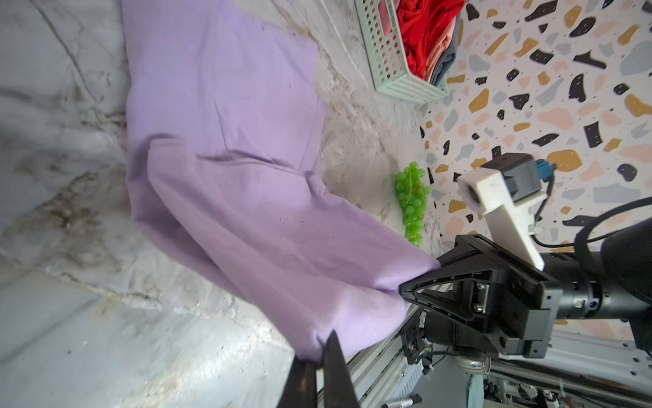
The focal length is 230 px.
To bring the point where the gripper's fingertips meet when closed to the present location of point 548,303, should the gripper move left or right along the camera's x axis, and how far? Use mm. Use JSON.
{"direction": "right", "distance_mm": 175}

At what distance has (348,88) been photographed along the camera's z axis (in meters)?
0.454

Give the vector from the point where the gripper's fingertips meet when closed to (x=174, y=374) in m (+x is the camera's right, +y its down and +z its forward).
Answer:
(-0.125, 0.077, 0.101)

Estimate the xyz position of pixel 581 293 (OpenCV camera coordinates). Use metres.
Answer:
(0.222, 0.063, 0.195)

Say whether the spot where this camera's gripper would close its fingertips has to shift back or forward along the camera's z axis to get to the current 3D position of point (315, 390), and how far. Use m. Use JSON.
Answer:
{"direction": "back", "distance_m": 0.021}

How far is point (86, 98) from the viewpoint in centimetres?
17.7

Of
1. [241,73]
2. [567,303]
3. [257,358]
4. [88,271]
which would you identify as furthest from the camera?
[241,73]

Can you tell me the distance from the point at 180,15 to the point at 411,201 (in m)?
0.473

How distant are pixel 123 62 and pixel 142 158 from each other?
80mm

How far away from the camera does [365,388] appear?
37.2 centimetres

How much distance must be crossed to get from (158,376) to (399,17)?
67.8 cm

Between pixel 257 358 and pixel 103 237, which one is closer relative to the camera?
pixel 103 237

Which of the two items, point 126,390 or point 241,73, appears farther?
point 241,73

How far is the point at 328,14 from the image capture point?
0.438m

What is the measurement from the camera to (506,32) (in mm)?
618

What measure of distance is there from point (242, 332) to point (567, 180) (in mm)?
814

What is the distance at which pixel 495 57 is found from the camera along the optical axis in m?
0.639

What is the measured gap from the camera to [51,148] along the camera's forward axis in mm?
161

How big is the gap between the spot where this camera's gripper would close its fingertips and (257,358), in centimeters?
19.6

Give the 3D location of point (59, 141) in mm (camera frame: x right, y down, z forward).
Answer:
(-189, -49, 165)

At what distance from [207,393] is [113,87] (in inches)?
10.35

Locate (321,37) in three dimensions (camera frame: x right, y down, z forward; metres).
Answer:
(0.000, -0.296, 0.410)

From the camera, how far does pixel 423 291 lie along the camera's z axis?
0.233 metres

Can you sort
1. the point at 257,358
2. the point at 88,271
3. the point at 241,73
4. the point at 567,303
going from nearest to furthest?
the point at 88,271 → the point at 567,303 → the point at 257,358 → the point at 241,73

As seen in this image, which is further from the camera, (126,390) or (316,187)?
(316,187)

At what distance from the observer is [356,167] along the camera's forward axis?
439mm

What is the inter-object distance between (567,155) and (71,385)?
3.052 feet
